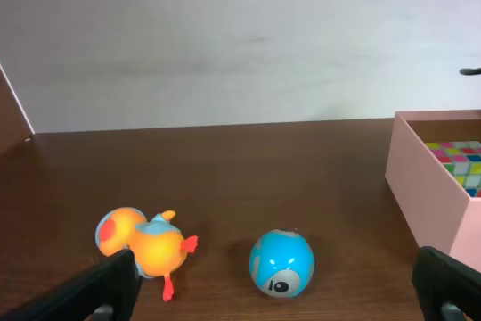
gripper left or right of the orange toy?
Right.
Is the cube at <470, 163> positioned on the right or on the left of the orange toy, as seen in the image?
Right.
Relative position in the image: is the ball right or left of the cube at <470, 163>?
Left.
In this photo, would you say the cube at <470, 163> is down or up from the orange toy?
Up.
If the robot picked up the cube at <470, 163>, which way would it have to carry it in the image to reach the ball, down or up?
Down.
